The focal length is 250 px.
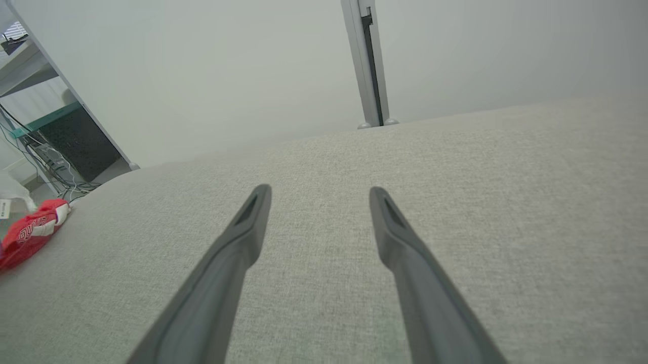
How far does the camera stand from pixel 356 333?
14.3 cm

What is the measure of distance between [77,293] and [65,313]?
22 mm

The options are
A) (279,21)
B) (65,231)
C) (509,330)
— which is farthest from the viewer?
(279,21)

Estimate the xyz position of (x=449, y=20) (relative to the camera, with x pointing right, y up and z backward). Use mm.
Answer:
(258, 323, -495)

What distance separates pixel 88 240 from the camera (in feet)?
1.059

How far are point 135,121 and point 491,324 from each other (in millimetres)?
1119

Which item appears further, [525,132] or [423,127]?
[423,127]

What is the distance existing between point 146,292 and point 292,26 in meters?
0.590

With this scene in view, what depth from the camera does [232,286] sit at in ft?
0.220

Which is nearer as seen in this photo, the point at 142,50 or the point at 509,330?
the point at 509,330

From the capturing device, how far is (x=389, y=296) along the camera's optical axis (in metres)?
0.155

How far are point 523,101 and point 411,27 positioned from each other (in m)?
0.306

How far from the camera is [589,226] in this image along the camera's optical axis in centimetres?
15.4

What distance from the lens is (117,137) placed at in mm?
959

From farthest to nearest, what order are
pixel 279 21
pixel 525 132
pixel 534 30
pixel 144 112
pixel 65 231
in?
pixel 144 112 → pixel 279 21 → pixel 534 30 → pixel 65 231 → pixel 525 132

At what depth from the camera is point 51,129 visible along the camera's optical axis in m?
1.673

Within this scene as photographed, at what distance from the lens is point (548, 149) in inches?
8.85

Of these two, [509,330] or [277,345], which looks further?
[277,345]

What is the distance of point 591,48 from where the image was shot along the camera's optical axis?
45.6 centimetres

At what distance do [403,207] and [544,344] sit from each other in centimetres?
11.9

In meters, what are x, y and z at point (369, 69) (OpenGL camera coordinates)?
(0.113, 0.266, -0.601)

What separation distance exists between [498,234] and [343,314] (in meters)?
0.118

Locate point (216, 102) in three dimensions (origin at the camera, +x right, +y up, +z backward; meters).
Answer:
(-0.324, 0.232, -0.752)
